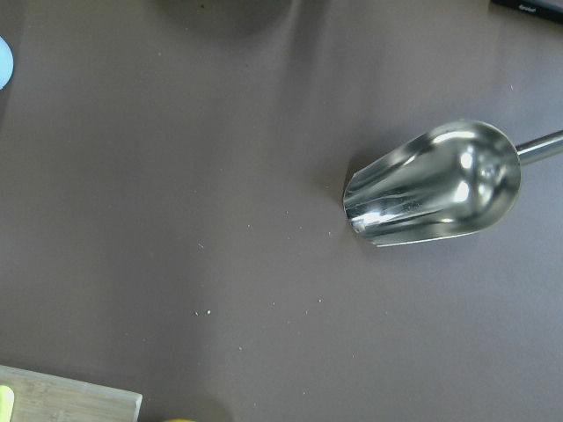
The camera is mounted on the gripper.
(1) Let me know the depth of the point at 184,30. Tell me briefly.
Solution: 14.4 inches or so.
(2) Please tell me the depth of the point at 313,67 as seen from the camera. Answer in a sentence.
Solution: The depth is 14.7 inches.
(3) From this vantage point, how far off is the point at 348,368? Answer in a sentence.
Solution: I'd say 15.0 inches.
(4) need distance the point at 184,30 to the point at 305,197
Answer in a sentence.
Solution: It's about 7.3 inches.
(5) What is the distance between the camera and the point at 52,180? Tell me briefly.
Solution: Looks like 14.1 inches.
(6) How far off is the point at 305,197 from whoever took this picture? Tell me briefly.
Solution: Around 14.8 inches.
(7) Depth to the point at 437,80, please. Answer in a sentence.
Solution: Its depth is about 15.1 inches.
